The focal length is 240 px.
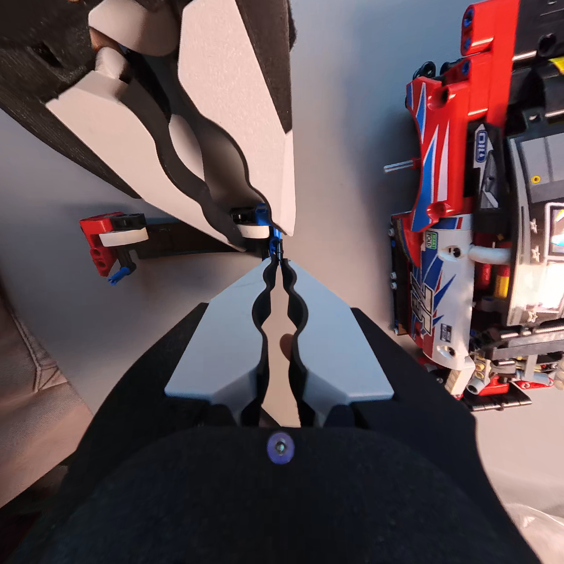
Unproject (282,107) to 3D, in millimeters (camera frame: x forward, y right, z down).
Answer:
(83, 0, -61)

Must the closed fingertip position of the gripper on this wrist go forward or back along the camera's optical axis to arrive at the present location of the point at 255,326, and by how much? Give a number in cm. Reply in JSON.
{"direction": "back", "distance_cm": 6.8}

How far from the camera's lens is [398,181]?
0.155 m

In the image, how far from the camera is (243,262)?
17.7 cm

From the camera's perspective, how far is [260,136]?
0.294 feet

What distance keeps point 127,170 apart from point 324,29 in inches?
5.15

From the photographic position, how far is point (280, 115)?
0.084 metres

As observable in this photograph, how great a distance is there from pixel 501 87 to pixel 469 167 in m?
0.030

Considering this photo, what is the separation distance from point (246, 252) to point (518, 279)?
149mm

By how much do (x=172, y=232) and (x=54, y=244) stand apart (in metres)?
0.096

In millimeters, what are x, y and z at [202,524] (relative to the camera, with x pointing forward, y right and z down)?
(40, -13, 41)

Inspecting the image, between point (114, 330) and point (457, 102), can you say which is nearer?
point (457, 102)

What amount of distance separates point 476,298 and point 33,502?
83.5cm

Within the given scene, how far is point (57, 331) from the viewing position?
0.664 ft

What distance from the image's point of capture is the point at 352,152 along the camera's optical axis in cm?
15.0

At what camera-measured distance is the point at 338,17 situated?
12.7 cm

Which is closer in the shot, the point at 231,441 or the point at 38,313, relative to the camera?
the point at 231,441

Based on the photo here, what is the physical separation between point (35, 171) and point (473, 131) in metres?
0.255

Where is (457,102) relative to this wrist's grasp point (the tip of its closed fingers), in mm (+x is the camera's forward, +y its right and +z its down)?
(-52, 75, -62)

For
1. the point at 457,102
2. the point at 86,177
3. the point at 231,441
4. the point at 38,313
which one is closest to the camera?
the point at 231,441

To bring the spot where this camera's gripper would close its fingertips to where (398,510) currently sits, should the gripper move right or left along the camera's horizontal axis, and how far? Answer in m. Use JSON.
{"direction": "right", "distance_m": 0.020}

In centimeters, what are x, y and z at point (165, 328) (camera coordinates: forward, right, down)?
(19.9, -9.8, 3.9)

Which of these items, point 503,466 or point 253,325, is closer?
point 253,325

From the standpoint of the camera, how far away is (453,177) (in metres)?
0.111

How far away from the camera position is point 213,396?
0.063 meters

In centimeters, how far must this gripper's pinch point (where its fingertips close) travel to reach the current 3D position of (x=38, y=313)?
21.1

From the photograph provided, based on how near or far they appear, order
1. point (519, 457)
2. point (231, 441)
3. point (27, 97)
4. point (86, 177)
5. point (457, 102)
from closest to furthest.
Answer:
point (231, 441) < point (27, 97) < point (457, 102) < point (86, 177) < point (519, 457)
